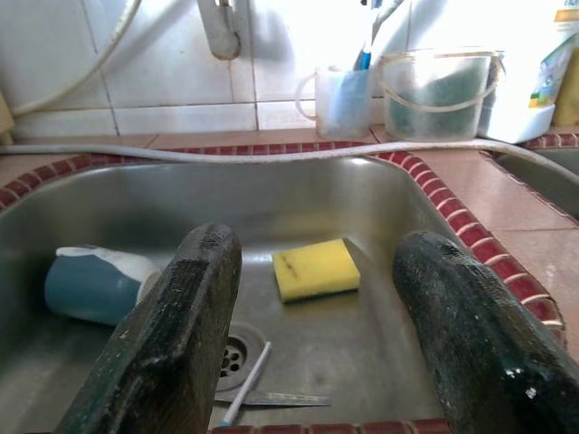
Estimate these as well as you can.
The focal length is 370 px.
distance camera to the yellow sponge at pixel (317, 268) ... 43.6 cm
the yellow sponge at pixel (317, 268) size along longest axis ... 9.3 cm
